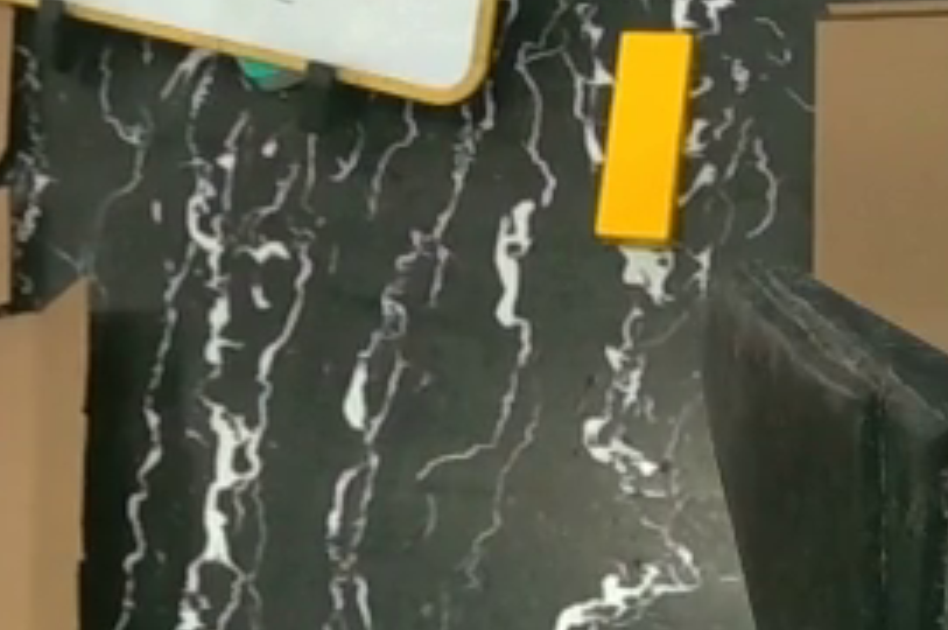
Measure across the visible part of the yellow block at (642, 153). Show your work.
Physical span ≈ 8.8 cm
Opposite edges: (632, 244), (657, 32)
Apparent span = √((657 - 632)² + (244 - 32)²) = 213 px
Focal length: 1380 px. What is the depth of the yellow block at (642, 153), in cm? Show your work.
Depth = focal length × physical span / apparent span = 1380 × 8.8 / 213 = 57.0 cm
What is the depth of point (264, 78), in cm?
61.6
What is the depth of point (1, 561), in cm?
58.4
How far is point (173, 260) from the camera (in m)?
0.611
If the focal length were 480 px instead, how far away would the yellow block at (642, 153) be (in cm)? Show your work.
Depth = focal length × physical span / apparent span = 480 × 8.8 / 213 = 19.8 cm
